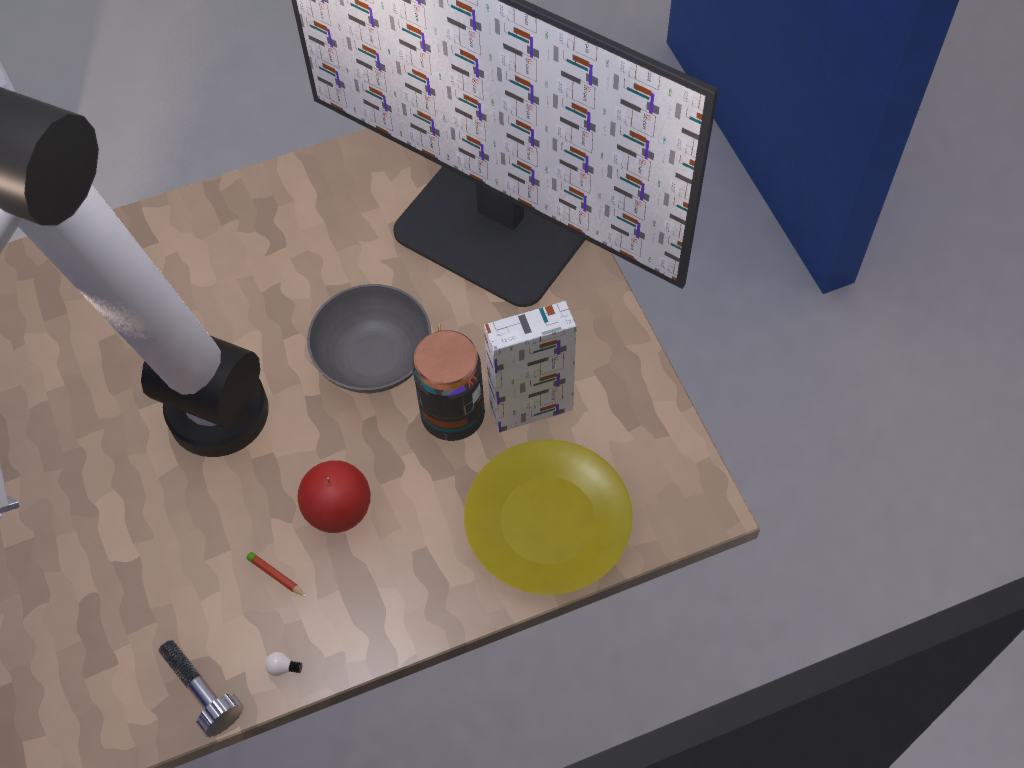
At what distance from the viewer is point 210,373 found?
142.6 centimetres

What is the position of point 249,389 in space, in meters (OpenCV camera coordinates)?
(-0.301, 0.006, 1.501)

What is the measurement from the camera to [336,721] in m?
2.263

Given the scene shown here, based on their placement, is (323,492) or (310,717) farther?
(310,717)

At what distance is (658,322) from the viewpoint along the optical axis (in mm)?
2645

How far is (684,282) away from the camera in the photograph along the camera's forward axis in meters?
1.531

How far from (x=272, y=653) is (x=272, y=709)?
5.8 centimetres

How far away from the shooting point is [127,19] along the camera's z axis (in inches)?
121.56

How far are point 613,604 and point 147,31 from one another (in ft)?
5.749

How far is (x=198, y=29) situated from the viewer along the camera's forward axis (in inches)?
120.75

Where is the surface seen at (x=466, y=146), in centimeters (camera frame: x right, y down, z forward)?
(-5.4, -28.4, 156.7)

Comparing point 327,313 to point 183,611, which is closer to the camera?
point 183,611

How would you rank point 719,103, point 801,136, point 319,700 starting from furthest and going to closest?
1. point 719,103
2. point 801,136
3. point 319,700

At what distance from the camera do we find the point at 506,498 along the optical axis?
1.499 metres

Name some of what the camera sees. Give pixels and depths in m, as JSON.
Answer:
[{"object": "box", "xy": [531, 365], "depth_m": 1.434}, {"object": "jar", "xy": [449, 385], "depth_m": 1.426}]

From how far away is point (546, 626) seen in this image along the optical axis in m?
2.338

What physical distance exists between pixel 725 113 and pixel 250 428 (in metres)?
1.638

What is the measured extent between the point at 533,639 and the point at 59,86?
66.65 inches
